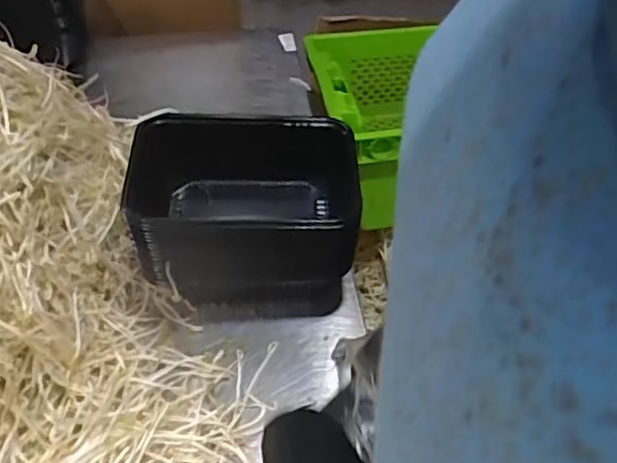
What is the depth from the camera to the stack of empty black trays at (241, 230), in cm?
54.4
